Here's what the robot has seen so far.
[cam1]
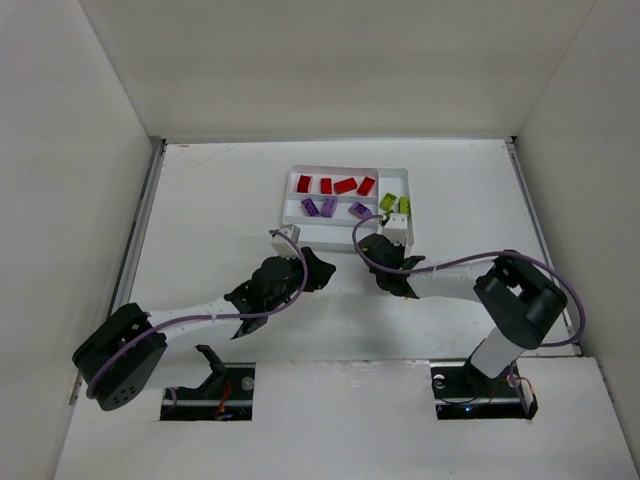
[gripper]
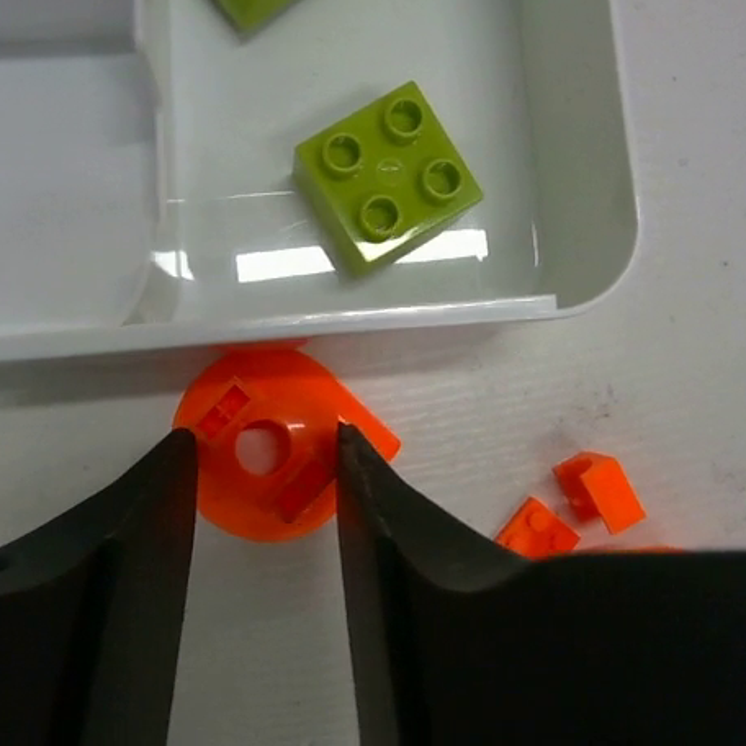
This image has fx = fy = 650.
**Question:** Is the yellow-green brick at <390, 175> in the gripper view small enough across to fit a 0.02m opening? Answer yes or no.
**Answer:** no

